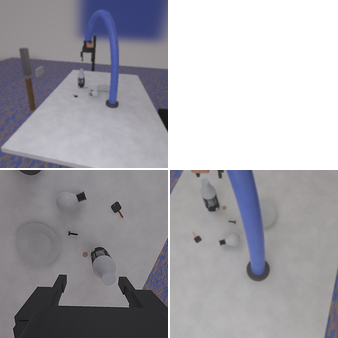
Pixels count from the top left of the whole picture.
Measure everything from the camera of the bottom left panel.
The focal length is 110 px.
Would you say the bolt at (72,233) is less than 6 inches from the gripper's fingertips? No.
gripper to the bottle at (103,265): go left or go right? Right, no doubt.
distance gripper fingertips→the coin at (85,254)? approx 259 millimeters
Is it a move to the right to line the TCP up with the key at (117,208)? Yes.
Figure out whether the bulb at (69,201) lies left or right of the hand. For the bulb at (69,201), it's left.
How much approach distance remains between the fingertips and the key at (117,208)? 252 millimeters ahead.
